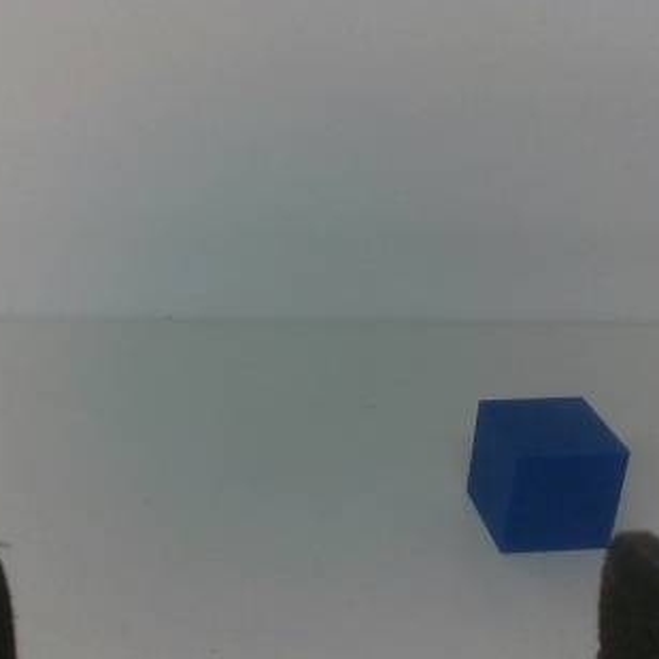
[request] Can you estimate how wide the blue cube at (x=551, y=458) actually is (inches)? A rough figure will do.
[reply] From the image, the width of the blue cube at (x=551, y=458) is estimated at 3 in.
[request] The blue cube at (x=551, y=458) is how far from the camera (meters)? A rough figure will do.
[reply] The distance from the camera to the blue cube at (x=551, y=458) is 0.41 m.
